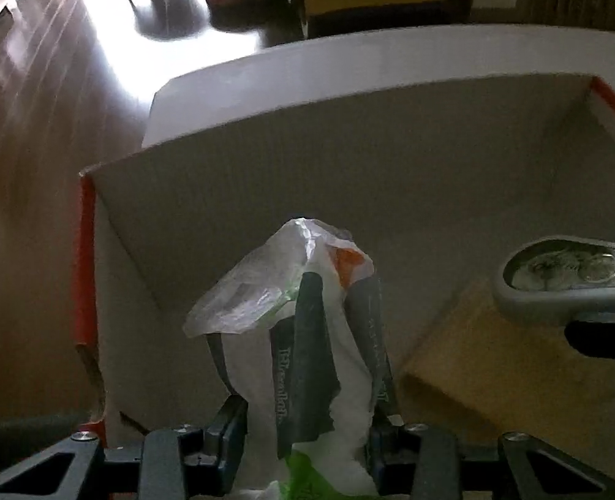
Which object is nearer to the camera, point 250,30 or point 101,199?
point 101,199

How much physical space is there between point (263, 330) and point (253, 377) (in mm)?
13

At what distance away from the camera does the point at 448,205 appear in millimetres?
274

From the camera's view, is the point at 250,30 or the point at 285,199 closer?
the point at 285,199

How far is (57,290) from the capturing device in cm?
123.6

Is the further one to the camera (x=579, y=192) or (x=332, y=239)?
(x=579, y=192)

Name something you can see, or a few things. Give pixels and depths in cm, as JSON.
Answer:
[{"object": "open cardboard box", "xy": [366, 183], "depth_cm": 24.3}, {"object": "crumpled white plastic bag", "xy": [299, 330], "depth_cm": 11.8}]

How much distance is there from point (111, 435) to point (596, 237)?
0.922 feet

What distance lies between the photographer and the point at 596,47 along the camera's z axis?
45.0 centimetres

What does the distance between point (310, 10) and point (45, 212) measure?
127.3cm

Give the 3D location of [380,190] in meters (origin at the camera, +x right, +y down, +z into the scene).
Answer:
(0.040, -0.033, 0.250)

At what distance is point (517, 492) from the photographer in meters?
0.07

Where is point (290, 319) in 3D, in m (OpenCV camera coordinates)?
(-0.005, 0.018, 0.120)

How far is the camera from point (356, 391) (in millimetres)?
114

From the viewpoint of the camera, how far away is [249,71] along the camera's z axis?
16.53 inches

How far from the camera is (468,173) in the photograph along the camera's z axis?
256 mm

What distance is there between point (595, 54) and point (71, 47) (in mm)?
2628

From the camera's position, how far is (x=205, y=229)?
0.24m
